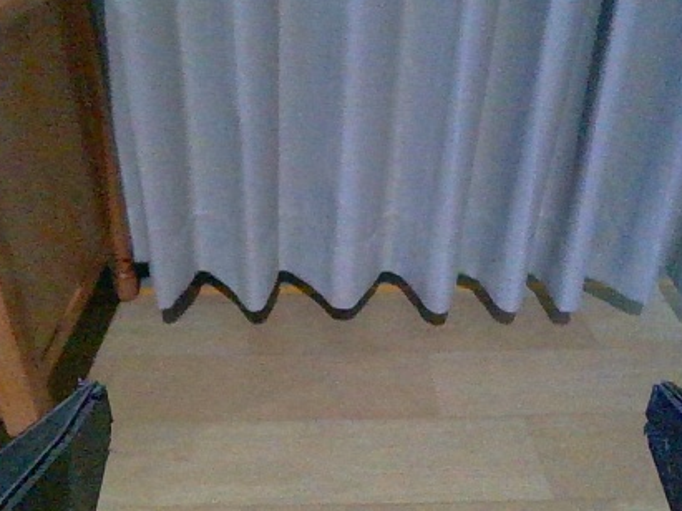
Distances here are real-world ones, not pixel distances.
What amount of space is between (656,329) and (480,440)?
0.408m

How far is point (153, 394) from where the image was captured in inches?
35.27

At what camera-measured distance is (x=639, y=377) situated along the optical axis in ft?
3.138

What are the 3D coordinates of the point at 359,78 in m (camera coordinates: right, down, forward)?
(0.021, -0.209, 0.785)

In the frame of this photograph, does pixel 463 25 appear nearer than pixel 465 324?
Yes

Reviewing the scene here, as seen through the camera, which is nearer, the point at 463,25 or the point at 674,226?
the point at 463,25

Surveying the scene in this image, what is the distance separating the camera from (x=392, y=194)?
90.3 centimetres

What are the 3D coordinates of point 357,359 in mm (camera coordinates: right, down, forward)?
(24, 153, 977)

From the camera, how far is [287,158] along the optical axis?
0.884m

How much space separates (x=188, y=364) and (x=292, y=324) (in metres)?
0.179

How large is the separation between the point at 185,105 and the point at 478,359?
550 millimetres

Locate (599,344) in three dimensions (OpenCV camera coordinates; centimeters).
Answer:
(39.5, 13.6, 102.0)

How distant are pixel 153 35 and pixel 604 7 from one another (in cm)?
53.0

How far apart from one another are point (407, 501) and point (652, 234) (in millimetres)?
488

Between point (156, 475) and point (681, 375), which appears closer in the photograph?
point (156, 475)

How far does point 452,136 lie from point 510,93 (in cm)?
8.7

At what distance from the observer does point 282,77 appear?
0.824 metres

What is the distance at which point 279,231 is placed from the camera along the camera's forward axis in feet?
3.095

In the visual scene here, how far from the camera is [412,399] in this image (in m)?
0.904

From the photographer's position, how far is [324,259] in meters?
0.948

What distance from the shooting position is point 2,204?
0.608 metres
